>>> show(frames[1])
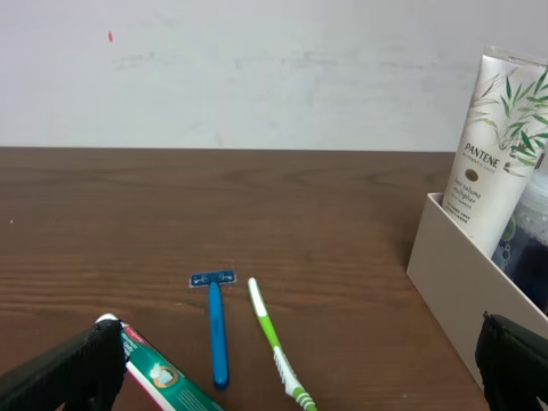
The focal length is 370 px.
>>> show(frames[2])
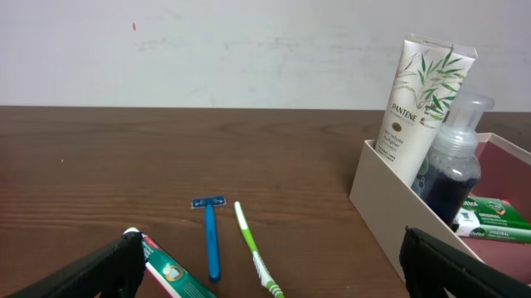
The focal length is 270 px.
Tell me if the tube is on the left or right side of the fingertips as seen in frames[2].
right
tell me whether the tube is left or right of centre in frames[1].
right
